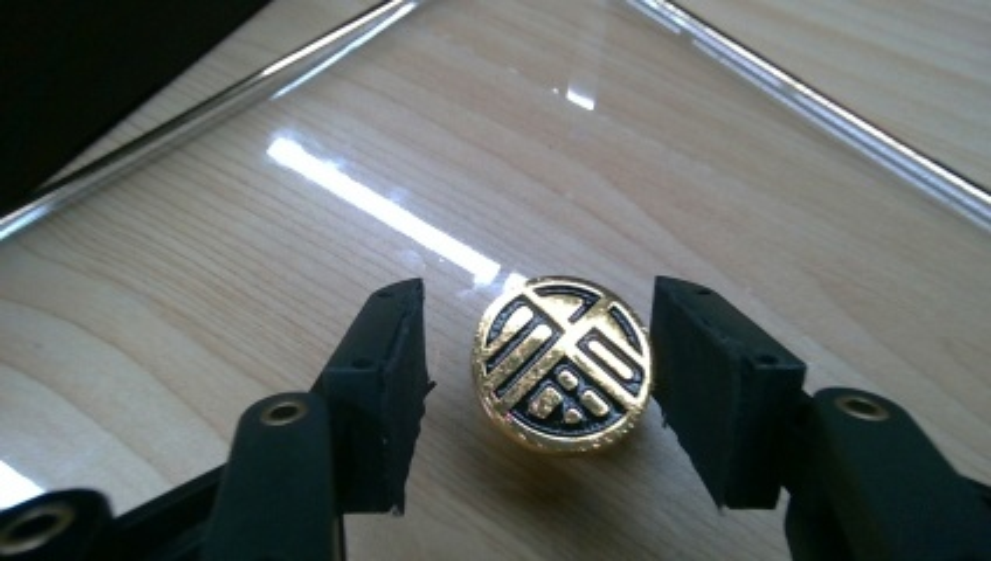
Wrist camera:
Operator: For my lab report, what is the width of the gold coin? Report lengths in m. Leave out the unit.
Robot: 0.031
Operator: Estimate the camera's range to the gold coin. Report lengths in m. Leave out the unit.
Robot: 0.093
